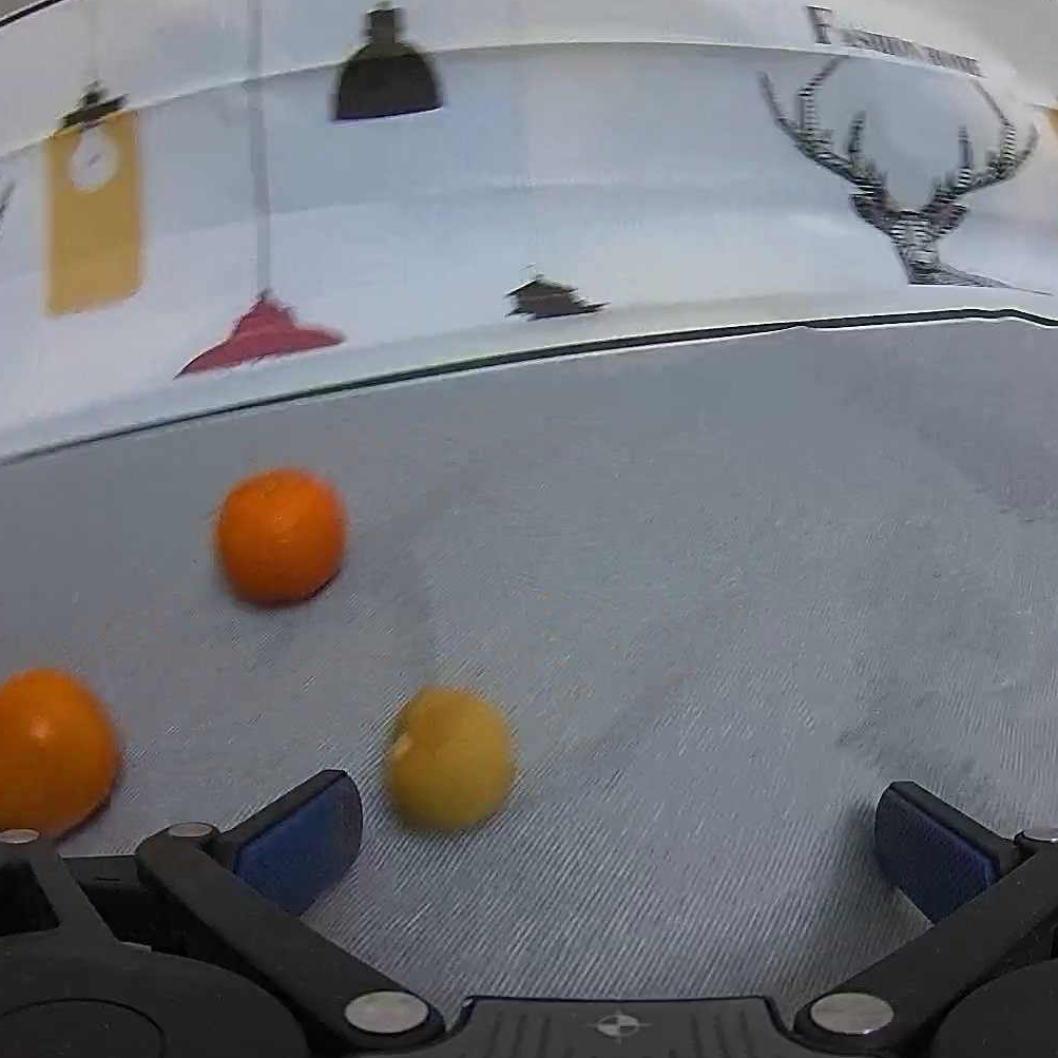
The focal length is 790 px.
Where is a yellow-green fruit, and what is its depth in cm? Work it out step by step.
Position in the image: (449, 750)
Edges: (450, 687), (450, 829)
Apparent size = 829 - 687 = 142 px
Physical size ~ 2.6 cm
Distance from the camera = focal length * physical size / apparent size = 790 * 2.6 / 142 = 14.5 cm
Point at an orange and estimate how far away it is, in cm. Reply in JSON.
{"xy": [280, 536], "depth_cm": 18.4}
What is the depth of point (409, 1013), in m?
0.057
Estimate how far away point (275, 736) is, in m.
0.158
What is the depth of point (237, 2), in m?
0.286
